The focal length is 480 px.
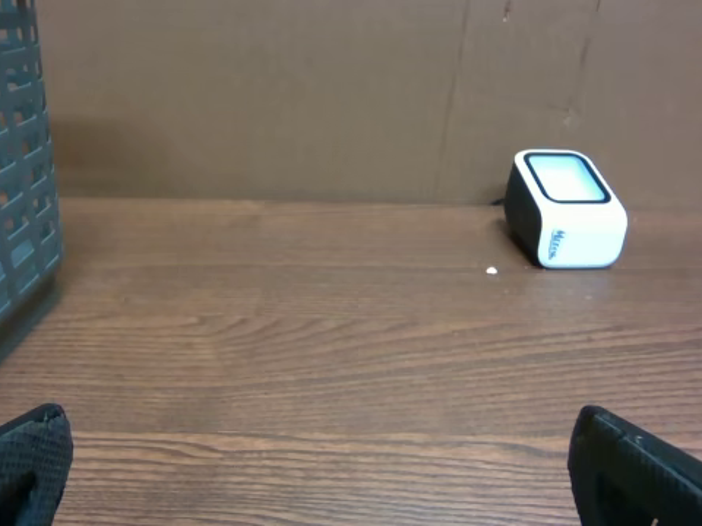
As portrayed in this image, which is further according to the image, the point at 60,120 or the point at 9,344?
the point at 60,120

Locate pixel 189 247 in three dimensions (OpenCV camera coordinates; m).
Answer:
(-0.172, -0.016, 0.493)

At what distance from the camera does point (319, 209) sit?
0.600 meters

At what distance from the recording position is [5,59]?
0.276 meters

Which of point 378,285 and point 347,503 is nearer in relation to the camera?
point 347,503

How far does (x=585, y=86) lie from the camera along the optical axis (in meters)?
0.583

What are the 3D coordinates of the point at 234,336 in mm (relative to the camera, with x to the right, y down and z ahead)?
(-94, 59, 375)

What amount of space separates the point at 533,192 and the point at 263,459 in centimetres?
37.3

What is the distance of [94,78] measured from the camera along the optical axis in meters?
0.536

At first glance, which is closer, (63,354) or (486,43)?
(63,354)

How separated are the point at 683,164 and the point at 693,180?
0.030m

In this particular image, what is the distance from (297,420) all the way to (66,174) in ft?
1.616

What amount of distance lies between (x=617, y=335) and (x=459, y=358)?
0.475 feet

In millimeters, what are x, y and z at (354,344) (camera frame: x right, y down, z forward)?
(2, 64, 379)

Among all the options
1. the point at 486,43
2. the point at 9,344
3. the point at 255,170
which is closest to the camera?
the point at 9,344

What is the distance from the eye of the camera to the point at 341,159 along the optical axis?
60.8 cm

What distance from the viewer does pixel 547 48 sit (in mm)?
557

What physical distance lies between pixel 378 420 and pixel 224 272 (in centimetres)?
22.2

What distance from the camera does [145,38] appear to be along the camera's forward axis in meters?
0.519

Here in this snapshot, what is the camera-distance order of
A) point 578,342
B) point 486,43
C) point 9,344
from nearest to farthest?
point 9,344 < point 578,342 < point 486,43

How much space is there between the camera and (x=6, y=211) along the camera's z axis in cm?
29.5

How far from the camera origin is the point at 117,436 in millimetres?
284

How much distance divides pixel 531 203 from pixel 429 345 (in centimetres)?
20.9
